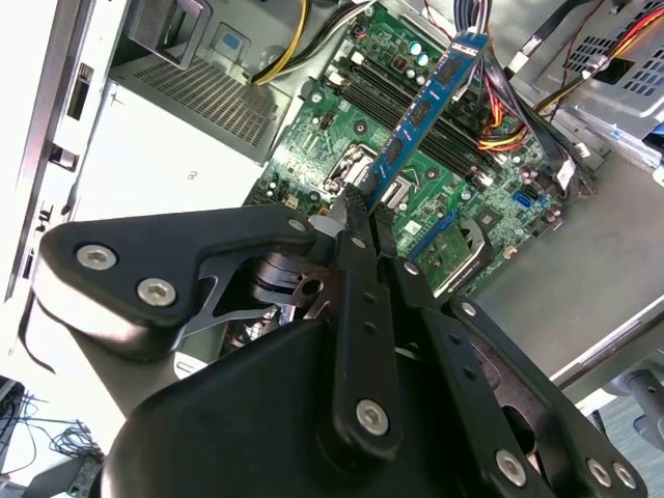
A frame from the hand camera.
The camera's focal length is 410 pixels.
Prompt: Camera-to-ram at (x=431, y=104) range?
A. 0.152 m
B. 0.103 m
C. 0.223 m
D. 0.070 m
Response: A

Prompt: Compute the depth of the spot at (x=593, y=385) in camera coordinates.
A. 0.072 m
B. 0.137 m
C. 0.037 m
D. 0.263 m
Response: D

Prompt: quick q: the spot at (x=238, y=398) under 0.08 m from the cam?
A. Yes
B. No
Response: A

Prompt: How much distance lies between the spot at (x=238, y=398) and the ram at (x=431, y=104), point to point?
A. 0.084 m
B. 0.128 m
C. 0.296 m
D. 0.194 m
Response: B

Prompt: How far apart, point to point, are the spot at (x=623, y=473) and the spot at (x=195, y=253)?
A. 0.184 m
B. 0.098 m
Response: B

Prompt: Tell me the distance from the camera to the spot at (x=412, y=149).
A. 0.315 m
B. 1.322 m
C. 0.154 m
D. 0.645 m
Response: C

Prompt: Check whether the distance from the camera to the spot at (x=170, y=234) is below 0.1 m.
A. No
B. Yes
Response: B

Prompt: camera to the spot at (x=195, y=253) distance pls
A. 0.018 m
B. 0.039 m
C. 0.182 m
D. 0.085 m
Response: D

